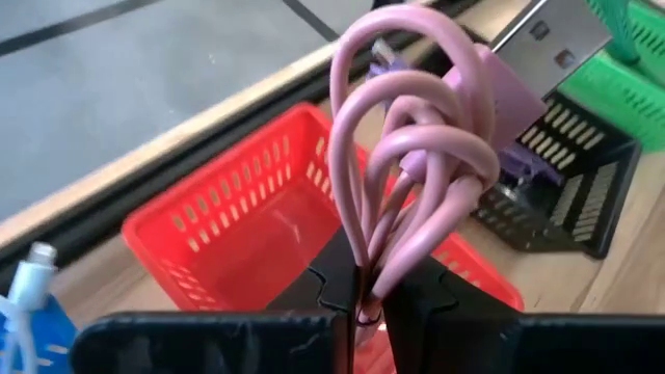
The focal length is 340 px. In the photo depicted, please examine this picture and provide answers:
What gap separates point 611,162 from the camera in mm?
227

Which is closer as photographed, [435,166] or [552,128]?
[435,166]

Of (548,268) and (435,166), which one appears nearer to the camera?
(435,166)

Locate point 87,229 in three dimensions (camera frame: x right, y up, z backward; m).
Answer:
(-0.131, -0.021, -0.176)

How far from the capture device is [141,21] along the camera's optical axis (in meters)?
0.893

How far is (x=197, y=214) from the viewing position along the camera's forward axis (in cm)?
16.3

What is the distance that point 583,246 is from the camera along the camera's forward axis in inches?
7.16

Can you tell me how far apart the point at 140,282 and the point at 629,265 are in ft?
1.059

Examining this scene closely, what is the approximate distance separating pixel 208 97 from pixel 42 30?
1.438ft

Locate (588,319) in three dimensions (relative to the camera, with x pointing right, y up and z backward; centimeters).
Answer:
(2.7, -1.4, -3.6)

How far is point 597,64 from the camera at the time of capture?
0.893ft

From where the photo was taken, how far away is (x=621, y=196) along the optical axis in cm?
20.0

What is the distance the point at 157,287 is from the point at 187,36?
90.6 cm

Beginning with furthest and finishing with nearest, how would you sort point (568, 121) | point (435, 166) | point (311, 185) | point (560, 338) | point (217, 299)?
1. point (568, 121)
2. point (311, 185)
3. point (217, 299)
4. point (435, 166)
5. point (560, 338)

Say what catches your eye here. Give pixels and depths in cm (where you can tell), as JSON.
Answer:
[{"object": "looped pink USB cable", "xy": [409, 178]}, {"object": "red basket", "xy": [239, 224], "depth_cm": 19.6}]

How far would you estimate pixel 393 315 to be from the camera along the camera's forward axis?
0.256 ft

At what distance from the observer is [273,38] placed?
0.956 metres

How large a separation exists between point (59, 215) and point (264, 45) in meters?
0.874
